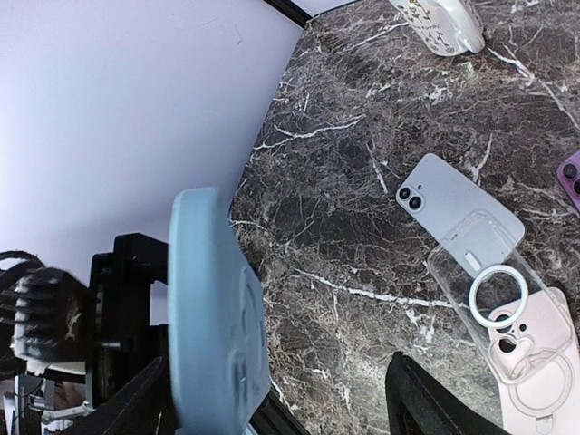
[request] What's the range from the camera to point <275, 67>? No need to be exact. Tell me briefly.
[reply] The z-distance from the camera to point <275, 67> is 69cm.
[request] Give the depth of point <411, 78> relative to the camera. No need to be exact. Tell me briefly.
[reply] The camera's distance to point <411, 78> comes out to 37cm.
[request] Determine whether point <414, 387> or point <166, 94> is closer to the camera. Answer in a sentence.
[reply] Of point <414, 387> and point <166, 94>, nearest the camera position is point <414, 387>.
[request] Work out how far point <250, 249> is from the camera's viewpoint. No need to be exact. Tell me briefly.
[reply] In camera coordinates, point <250, 249> has a depth of 55cm.
